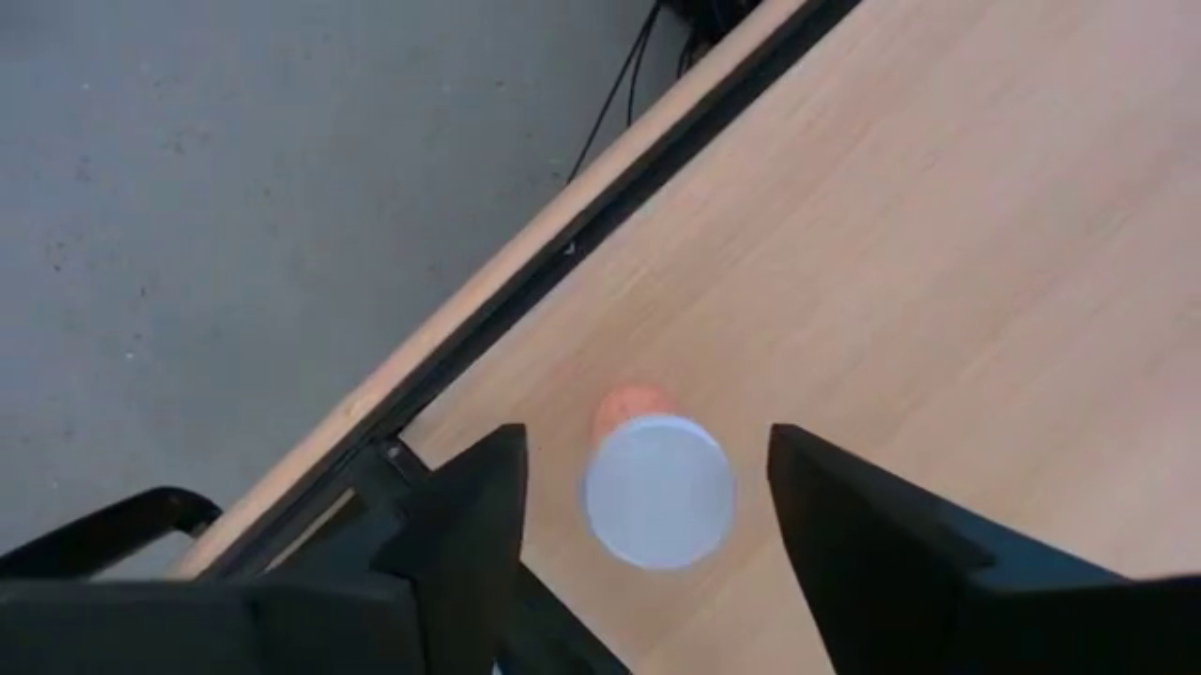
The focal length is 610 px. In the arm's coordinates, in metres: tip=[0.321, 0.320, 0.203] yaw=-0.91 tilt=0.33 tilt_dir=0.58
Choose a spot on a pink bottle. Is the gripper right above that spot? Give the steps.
Pink bottle: at (655, 482)
Where the gripper would land: (661, 449)
Error right in the picture ≈ -0.002 m
Error up in the picture ≈ -0.004 m
Picture right, in the arm's axes = (cos(yaw), sin(yaw)) = (cos(-0.91), sin(-0.91)) = (0.614, -0.790)
Picture up, in the arm's axes = (-sin(yaw), cos(yaw)) = (0.790, 0.614)
Move = error right * picture right + error up * picture up = -0.002 * (0.614, -0.790) + (-0.004) * (0.790, 0.614) = (-0.004, -0.001) m
New position = tip + move = (0.321, 0.320) + (-0.004, -0.001) = (0.317, 0.319) m
Distance to move = sqrt((-0.004)^2 + (-0.001)^2) = 0.004 m
Lined up (within 0.02 m)? 0.004 < 0.02, so yes
